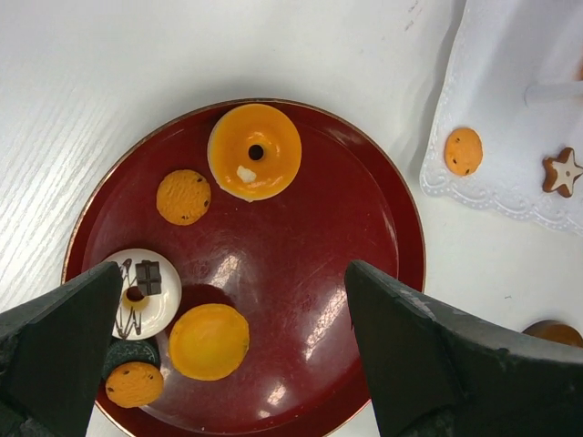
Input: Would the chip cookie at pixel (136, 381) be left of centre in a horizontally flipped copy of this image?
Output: no
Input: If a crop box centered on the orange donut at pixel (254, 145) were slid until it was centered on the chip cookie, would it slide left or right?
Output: left
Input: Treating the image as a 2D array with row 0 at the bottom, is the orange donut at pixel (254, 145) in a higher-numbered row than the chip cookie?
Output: yes
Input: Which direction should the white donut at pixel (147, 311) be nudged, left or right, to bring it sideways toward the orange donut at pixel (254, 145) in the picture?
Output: right
